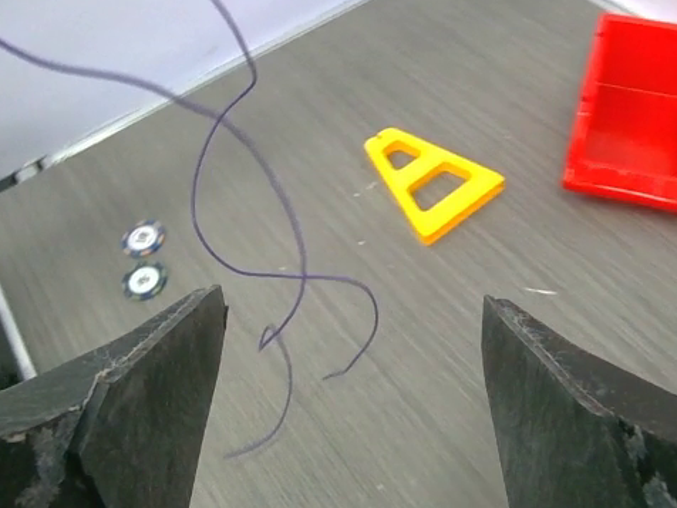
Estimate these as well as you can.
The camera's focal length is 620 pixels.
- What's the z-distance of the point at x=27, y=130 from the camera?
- About 27.7 in.
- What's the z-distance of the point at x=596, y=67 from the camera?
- About 20.6 in.
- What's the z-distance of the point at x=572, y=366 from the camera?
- About 3.8 in.
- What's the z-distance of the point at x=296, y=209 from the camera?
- About 23.0 in.
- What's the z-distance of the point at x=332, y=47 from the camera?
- About 28.0 in.
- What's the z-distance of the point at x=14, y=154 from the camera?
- About 28.1 in.
